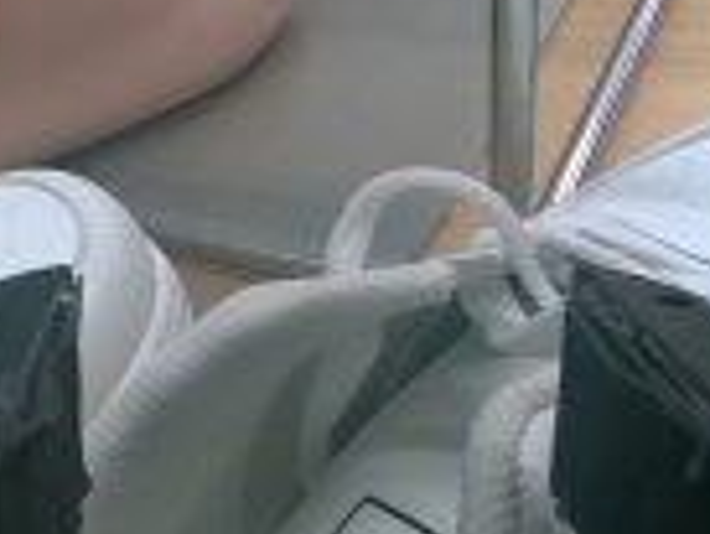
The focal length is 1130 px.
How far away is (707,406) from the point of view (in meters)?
0.082

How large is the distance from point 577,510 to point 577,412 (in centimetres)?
2.3

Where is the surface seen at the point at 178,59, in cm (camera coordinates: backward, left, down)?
(-36.5, 5.8, -6.8)

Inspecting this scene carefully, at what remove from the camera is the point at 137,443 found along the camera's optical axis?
0.137m

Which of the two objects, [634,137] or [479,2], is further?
[479,2]

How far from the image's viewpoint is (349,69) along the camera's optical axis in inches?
15.29

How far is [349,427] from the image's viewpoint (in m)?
0.182

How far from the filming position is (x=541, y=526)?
116mm

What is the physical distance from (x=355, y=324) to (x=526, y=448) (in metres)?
0.051

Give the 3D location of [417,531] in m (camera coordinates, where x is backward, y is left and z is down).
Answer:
(-0.166, -0.009, 0.039)

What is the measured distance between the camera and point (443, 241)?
0.556ft

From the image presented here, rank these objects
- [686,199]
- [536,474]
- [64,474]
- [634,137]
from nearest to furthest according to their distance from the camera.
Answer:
[64,474]
[536,474]
[686,199]
[634,137]

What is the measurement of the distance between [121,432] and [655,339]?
7.0cm

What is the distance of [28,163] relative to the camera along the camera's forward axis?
34.8cm

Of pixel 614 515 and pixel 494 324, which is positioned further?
pixel 494 324

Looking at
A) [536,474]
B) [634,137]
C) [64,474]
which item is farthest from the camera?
[634,137]

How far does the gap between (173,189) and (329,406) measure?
6.95 inches

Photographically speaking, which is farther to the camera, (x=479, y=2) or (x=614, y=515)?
(x=479, y=2)

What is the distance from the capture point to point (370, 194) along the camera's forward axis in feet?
0.529

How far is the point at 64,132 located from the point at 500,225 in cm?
22.0

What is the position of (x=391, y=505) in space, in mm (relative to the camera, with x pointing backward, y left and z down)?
(-170, -5, 36)

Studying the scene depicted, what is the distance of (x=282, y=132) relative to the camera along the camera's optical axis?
0.361 metres

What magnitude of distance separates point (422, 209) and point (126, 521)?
0.200ft
